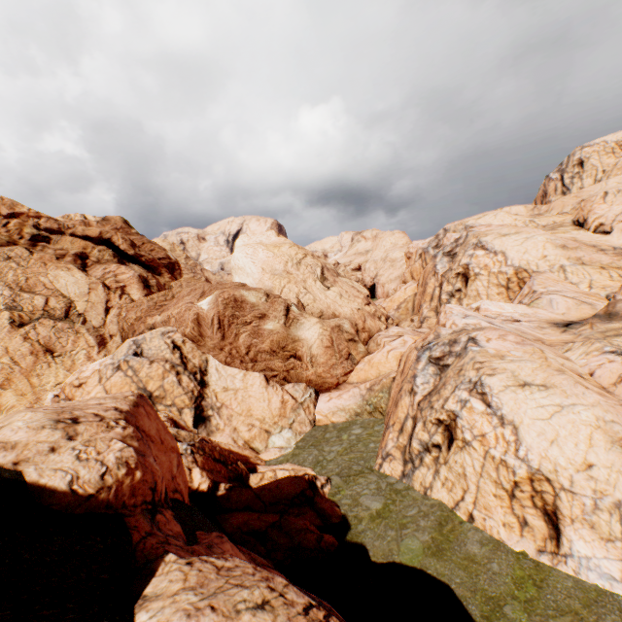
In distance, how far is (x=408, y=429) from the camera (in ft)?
57.8

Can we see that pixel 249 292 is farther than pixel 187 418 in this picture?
Yes

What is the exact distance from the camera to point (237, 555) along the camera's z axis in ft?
23.0

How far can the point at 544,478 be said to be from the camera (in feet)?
38.4

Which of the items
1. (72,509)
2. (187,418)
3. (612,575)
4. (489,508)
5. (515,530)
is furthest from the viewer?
(187,418)

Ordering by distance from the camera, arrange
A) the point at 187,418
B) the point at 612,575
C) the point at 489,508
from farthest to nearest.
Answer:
the point at 187,418
the point at 489,508
the point at 612,575

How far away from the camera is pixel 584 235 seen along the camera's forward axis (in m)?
39.5

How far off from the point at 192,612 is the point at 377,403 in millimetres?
24222

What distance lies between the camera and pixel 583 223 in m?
40.9

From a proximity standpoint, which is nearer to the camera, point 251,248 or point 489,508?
point 489,508

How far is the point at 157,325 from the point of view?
30516 millimetres

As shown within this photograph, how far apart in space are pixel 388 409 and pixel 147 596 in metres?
22.5

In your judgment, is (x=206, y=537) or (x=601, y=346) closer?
(x=206, y=537)

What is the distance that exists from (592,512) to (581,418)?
3.22 m

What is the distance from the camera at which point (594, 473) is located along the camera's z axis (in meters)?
11.0

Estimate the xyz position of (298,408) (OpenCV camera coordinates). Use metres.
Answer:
(-1.09, 8.78, 27.95)

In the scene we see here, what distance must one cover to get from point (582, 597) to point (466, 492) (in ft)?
15.0

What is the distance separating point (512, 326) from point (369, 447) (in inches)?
507

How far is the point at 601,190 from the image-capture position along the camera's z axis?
1629 inches

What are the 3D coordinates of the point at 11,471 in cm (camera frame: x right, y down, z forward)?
(-519, 278, 538)

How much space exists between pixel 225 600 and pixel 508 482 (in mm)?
12792

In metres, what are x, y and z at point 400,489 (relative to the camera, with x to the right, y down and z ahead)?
(4.79, 9.51, 16.58)

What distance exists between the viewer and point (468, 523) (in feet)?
44.1
